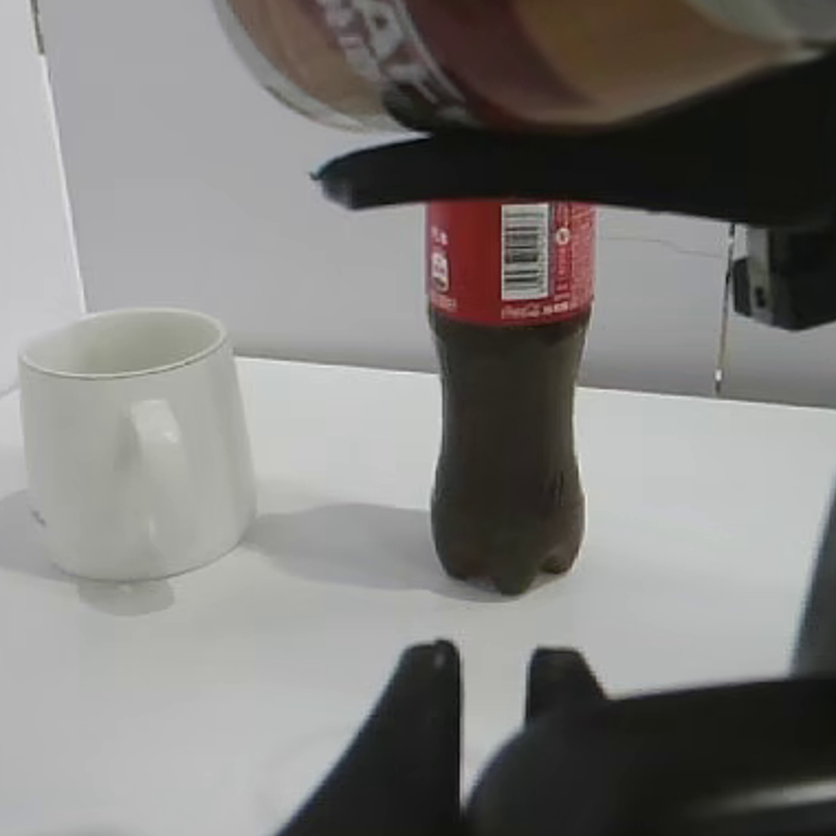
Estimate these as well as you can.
**How wide does the hand have to open to take the white mug at <141, 480>?
1: 85mm
2: 147mm
3: 49mm**
1

**Find the distance between the bottle at <507, 262> and the camera.
1: 135mm
2: 81mm
3: 226mm
4: 378mm**
4

